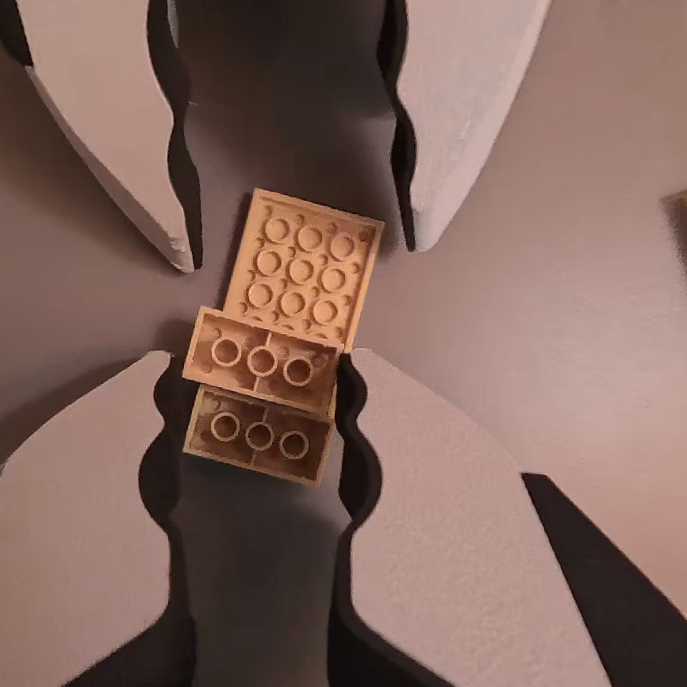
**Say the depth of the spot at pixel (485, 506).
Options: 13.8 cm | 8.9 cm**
8.9 cm

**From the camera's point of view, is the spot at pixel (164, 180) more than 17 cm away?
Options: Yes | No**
No

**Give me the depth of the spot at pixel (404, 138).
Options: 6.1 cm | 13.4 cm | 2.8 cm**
13.4 cm

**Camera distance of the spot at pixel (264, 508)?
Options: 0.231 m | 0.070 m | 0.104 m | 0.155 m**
0.155 m

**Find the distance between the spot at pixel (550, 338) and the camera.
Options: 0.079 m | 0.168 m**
0.168 m

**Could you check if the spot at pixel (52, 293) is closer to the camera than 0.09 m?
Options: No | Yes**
No

